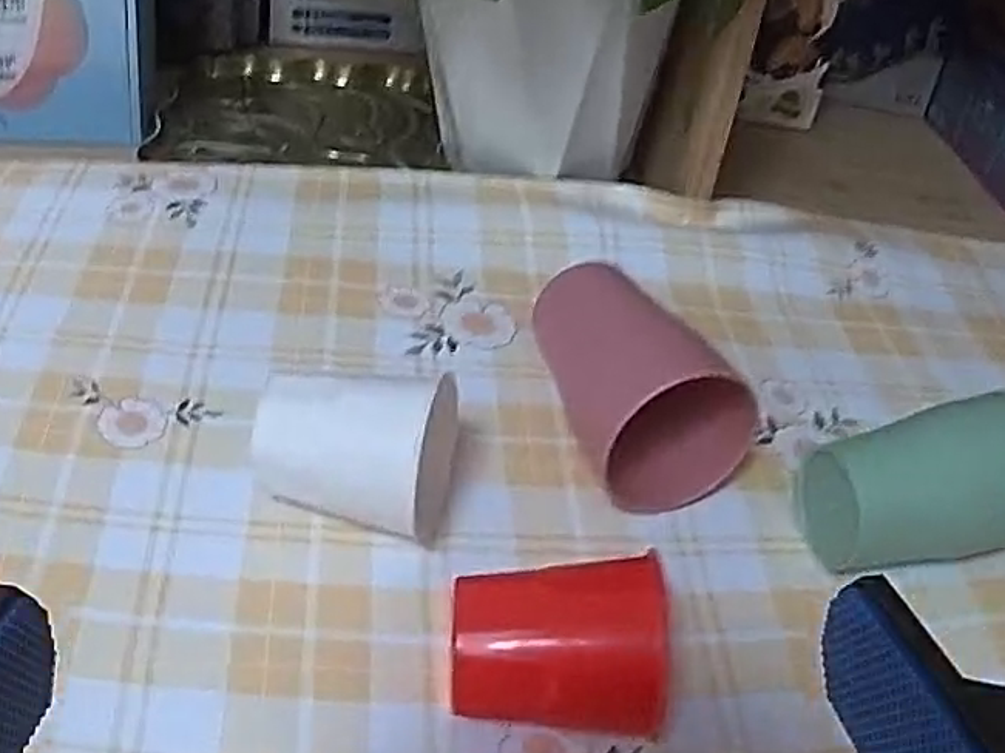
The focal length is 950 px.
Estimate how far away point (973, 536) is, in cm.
35.0
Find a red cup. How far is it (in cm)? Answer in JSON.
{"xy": [570, 650], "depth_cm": 27.4}
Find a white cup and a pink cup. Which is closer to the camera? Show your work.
White cup: pixel (355, 448), depth ≈ 33.3 cm
Pink cup: pixel (698, 420), depth ≈ 40.1 cm
Compare the depths: 33.3 < 40.1
Closer to the camera: white cup
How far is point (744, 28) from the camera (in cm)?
49.6
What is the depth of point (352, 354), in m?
0.447
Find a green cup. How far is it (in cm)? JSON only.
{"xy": [947, 483], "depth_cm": 34.3}
